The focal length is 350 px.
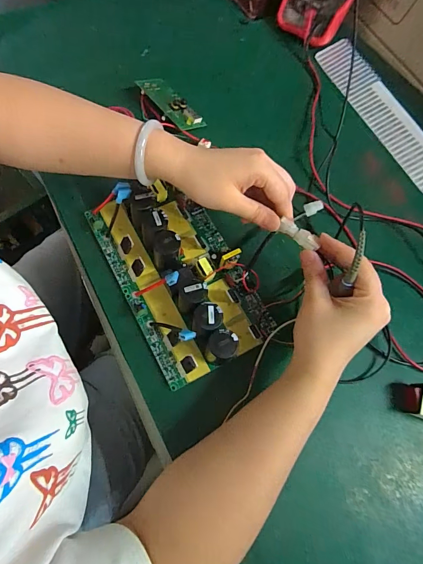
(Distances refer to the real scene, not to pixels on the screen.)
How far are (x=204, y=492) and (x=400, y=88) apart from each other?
1.989 feet

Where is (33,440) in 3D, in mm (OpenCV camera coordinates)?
(-122, 108, 224)

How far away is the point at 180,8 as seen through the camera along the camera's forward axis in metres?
0.58

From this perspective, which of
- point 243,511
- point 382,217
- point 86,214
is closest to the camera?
point 243,511

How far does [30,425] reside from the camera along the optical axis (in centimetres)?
22.8

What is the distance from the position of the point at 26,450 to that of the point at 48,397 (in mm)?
44

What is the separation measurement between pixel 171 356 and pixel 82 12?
58.0 centimetres

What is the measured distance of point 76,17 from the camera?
0.55 metres

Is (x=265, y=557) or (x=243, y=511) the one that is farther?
(x=265, y=557)

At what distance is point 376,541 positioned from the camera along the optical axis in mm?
341

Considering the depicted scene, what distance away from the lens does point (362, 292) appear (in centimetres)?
30.9

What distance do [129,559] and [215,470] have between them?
0.09m

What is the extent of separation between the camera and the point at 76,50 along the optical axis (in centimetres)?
53.8

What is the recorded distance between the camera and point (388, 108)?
21.00 inches

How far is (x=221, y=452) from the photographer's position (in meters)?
0.30

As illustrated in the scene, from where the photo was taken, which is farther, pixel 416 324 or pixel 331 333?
pixel 416 324

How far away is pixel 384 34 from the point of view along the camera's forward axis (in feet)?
1.81

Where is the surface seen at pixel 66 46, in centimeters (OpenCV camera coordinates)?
(-23.4, -37.7, 53.8)

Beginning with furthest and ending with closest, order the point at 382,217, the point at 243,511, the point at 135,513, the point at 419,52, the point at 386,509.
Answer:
the point at 419,52 > the point at 382,217 > the point at 386,509 > the point at 135,513 > the point at 243,511

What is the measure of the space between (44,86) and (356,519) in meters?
0.52

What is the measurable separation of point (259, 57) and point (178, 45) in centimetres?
12.9

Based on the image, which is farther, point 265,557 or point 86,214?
point 86,214

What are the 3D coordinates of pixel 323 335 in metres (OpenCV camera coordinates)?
(0.094, 0.047, 0.308)
